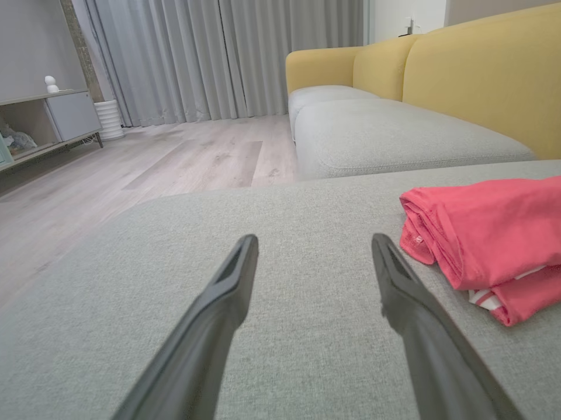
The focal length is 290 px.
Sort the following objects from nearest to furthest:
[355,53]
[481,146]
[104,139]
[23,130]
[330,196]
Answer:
[330,196], [481,146], [23,130], [355,53], [104,139]

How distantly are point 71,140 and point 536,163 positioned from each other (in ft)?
9.231

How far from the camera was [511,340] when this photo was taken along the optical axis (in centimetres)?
16.4

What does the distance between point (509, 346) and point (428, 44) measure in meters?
1.453

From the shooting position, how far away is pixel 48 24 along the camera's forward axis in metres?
2.627

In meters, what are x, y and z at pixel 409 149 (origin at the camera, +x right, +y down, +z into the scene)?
(0.303, -0.145, 0.644)

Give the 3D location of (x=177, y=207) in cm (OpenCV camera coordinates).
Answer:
(-14.7, -0.3, 43.1)

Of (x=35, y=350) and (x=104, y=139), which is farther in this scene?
(x=104, y=139)

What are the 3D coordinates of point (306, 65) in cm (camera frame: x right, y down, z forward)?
(23.9, -131.9, 261.4)

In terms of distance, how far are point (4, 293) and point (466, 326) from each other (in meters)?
1.236

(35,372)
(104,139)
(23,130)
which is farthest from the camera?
(104,139)

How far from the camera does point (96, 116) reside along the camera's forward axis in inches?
104.41

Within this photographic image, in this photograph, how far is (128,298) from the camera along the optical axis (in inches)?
10.14

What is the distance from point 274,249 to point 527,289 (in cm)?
21.1

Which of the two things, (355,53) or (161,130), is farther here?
(161,130)

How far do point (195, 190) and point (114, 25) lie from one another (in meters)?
2.874

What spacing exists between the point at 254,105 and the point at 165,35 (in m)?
1.177

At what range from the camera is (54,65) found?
2644 mm

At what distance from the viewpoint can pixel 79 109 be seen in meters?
2.459

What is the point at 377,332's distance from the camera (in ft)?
0.610

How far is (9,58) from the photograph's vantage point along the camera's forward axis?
2.228 meters

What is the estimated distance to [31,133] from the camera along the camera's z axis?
7.265 feet

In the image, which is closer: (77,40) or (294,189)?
(294,189)
